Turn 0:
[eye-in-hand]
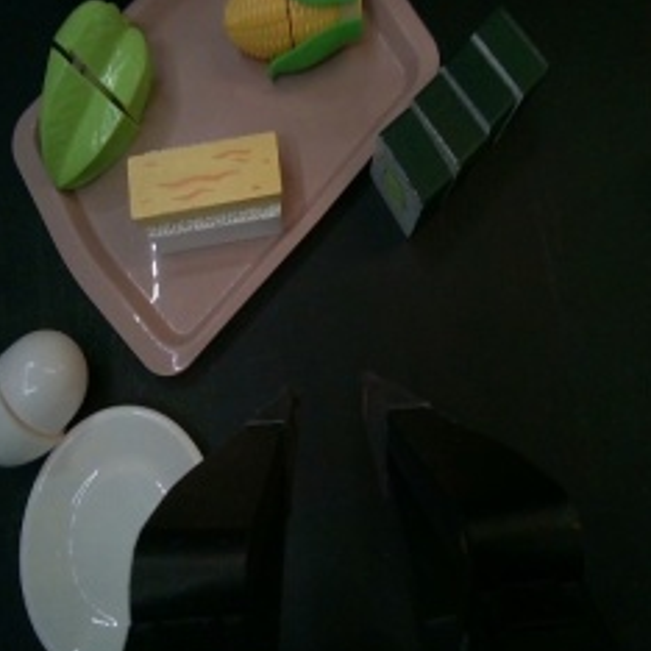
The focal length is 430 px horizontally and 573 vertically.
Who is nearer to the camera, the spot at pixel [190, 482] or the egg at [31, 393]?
The spot at pixel [190, 482]

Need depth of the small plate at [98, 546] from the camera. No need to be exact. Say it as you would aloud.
Twenty-two centimetres

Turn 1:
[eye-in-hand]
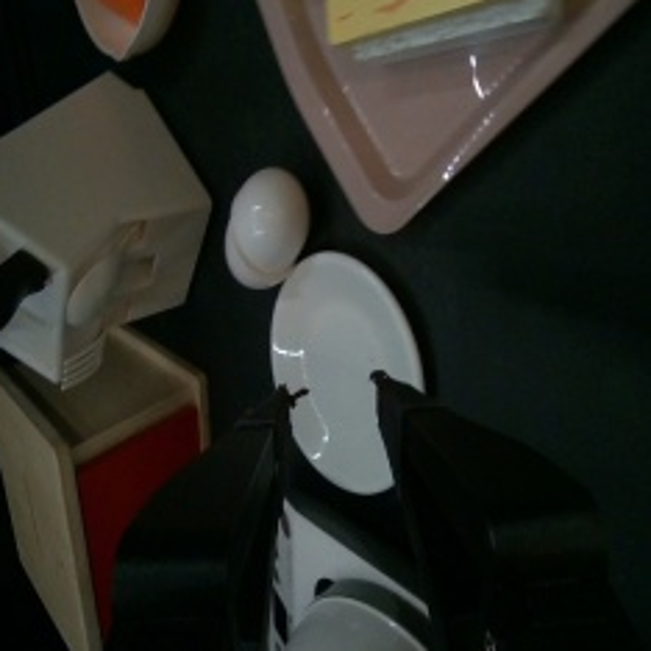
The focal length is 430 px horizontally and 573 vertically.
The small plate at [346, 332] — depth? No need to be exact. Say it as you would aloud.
Twenty-three centimetres

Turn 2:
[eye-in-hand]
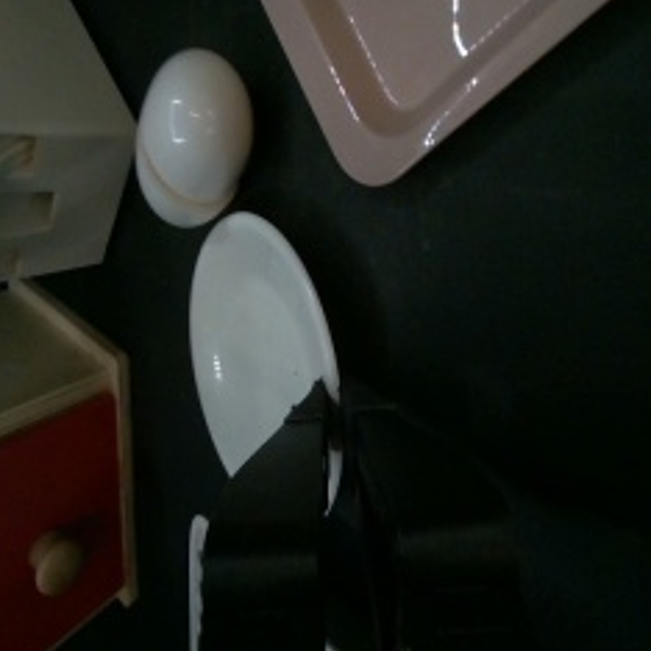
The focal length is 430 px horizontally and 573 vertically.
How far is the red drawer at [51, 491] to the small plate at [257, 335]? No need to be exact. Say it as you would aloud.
Fifteen centimetres

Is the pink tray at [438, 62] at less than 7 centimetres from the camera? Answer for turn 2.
No

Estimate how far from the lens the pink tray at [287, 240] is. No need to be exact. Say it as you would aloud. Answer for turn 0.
Twenty-four centimetres

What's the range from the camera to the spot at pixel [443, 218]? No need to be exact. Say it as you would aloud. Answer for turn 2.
Thirteen centimetres

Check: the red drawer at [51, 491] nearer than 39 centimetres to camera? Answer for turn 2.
Yes

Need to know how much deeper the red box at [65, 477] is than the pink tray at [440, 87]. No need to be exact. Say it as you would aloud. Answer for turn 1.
Nine centimetres

